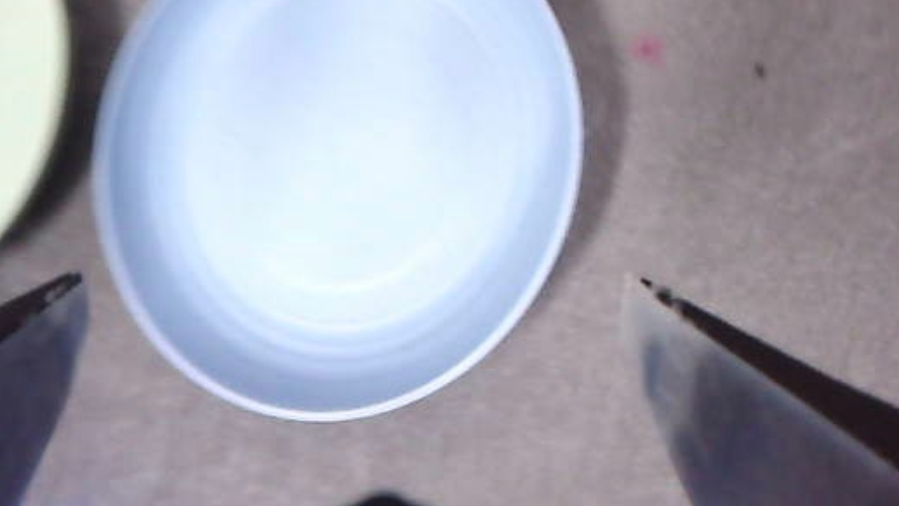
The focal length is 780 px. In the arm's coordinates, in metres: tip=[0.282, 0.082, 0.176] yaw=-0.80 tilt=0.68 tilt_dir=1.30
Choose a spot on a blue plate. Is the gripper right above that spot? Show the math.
Blue plate: pixel (339, 148)
Where the gripper would land: (526, 302)
Error right in the image ~ -0.078 m
Error up in the image ~ 0.060 m
Image right, in the arm's axes = (cos(yaw), sin(yaw)) = (cos(-0.80), sin(-0.80)) = (0.697, -0.717)
Image up, in the arm's axes = (-sin(yaw), cos(yaw)) = (0.717, 0.697)
Move = error right * image right + error up * image up = -0.078 * (0.697, -0.717) + 0.060 * (0.717, 0.697) = (-0.011, 0.098) m
New position = tip + move = (0.282, 0.082) + (-0.011, 0.098) = (0.271, 0.180) m
Distance to move = sqrt((-0.011)**2 + 0.098**2) = 0.099 m
Lined up (within 0.02 m)? 0.099 >= 0.02, so no
